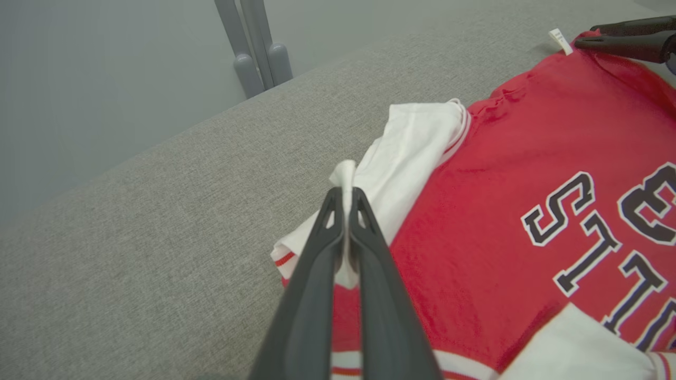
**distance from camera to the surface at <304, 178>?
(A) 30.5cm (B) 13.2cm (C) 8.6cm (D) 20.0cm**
D

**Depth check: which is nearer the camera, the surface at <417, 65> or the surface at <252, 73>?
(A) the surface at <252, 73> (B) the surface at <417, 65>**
B

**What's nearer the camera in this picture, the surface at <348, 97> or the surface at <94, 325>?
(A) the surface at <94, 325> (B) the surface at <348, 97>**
A

